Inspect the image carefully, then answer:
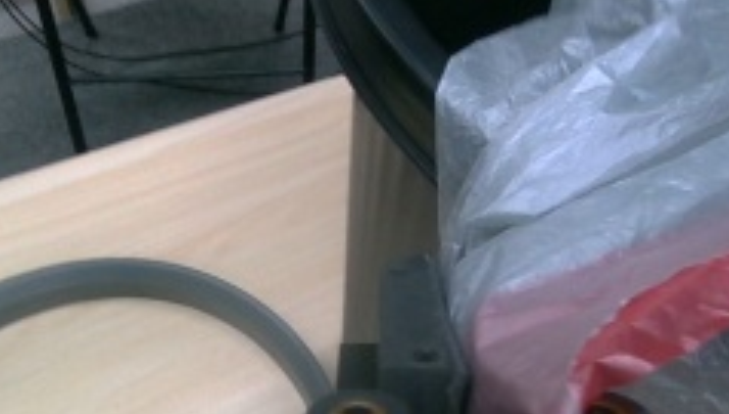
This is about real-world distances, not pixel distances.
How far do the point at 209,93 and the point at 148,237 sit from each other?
3.631 ft

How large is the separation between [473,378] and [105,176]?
405 mm

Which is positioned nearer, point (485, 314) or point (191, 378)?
point (485, 314)

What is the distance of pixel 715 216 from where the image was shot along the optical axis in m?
0.079

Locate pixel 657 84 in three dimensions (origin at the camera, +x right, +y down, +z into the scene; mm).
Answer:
(43, -18, 98)

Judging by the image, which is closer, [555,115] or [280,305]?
[555,115]

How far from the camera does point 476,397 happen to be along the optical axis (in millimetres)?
77

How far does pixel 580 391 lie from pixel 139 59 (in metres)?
1.571

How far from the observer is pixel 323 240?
425mm

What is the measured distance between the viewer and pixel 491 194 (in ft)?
0.307

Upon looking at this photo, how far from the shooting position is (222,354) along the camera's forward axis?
366mm

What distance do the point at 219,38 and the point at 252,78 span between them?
16.2cm

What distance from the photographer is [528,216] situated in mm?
90

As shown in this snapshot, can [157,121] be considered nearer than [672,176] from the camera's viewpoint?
No

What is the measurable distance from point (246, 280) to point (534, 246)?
330 mm

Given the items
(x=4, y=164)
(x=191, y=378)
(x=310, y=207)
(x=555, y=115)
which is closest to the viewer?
(x=555, y=115)

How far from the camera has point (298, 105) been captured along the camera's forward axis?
504mm

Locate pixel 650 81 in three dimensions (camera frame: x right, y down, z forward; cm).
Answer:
(4.2, -1.8, 9.9)

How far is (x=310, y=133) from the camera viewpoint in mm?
486

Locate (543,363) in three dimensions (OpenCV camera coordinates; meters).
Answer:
(0.020, 0.017, 0.072)

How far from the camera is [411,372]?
76 mm

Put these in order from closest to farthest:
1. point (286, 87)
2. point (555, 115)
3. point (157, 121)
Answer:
point (555, 115)
point (157, 121)
point (286, 87)
